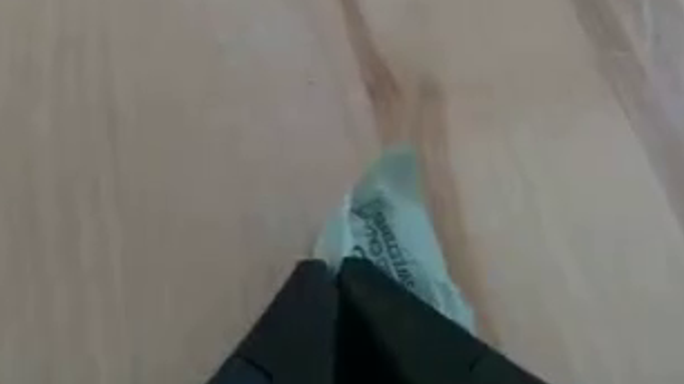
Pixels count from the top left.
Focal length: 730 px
Q1. Give me the range from the camera to the surface at (10, 351).
A1. The camera is 0.096 metres from the surface at (10, 351).

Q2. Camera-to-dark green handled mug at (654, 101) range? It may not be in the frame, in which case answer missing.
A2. missing

Q3. Point to the sweetener packet. It may not be in the frame, in which case answer missing.
A3. (401, 244)

